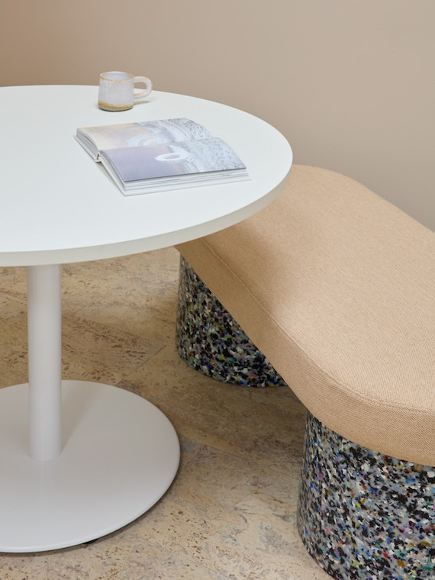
The white table leg at <44, 360> width? Answer in metres. Reply in plain English.
Answer: That'd be about 0.06 m.
Do you know how wide the ceramic mug at <120, 90> is? Answer in metres. Reply in plain English.
Answer: About 0.12 m, judging by the image.
which is deeper the ceramic mug at <120, 90> or the magazine page at <172, 159>
Reply in plain English.
Answer: The ceramic mug is deeper.
Please, the length of the magazine page at <172, 159>? Answer in metres. Reply in plain English.
Answer: 0.24 m, roughly.
